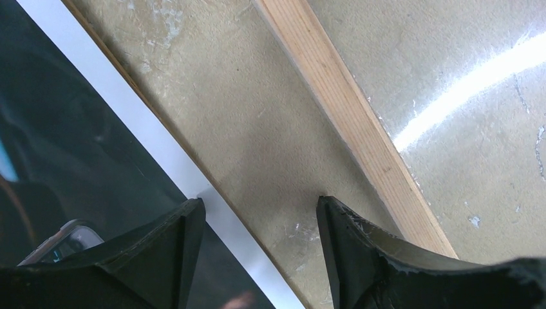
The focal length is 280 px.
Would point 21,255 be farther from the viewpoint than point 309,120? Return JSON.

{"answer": true}

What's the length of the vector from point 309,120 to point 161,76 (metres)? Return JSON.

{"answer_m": 0.076}

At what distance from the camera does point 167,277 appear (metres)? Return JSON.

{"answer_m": 0.097}

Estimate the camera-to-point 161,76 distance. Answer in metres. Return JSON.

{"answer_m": 0.134}

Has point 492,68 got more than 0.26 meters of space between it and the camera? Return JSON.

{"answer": false}

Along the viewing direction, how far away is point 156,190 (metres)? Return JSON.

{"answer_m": 0.149}

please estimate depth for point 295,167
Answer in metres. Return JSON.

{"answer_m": 0.145}

